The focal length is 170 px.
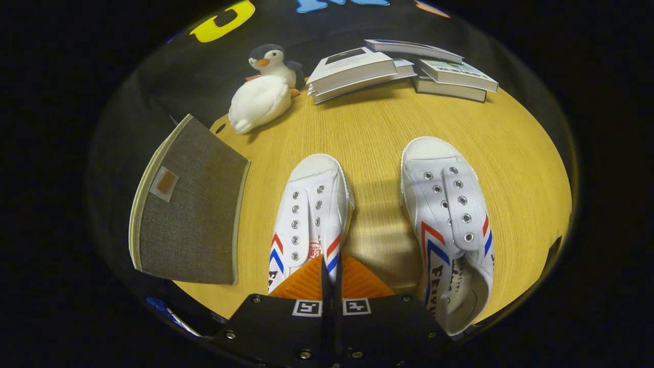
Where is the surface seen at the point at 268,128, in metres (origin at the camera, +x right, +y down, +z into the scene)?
(-0.153, -0.173, 0.362)

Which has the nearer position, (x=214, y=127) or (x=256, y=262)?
(x=256, y=262)

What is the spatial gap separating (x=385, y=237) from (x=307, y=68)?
71.4 centimetres

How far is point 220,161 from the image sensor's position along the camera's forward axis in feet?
0.74

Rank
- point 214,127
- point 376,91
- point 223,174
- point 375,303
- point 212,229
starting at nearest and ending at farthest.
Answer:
point 375,303 < point 212,229 < point 223,174 < point 376,91 < point 214,127

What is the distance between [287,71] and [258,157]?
0.30 metres

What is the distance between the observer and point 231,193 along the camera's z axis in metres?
0.25

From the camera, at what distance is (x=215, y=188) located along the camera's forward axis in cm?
21.2

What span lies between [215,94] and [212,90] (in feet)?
0.11

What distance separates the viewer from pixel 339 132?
0.27 meters

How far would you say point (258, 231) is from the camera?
0.24 metres

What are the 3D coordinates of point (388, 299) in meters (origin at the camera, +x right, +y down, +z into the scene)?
(0.030, 0.066, 0.066)

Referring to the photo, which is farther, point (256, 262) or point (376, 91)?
point (376, 91)

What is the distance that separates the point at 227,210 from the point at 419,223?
264 mm

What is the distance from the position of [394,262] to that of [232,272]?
0.793ft

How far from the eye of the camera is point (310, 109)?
33.3 centimetres

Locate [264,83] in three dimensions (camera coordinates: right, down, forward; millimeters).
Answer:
(-151, -278, 280)

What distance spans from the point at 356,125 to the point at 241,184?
0.777ft

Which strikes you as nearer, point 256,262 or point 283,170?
point 256,262

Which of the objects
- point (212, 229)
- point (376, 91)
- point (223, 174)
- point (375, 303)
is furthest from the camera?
point (376, 91)

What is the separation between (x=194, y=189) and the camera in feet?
0.56

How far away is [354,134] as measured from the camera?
0.832ft

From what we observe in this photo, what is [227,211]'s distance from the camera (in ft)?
0.75
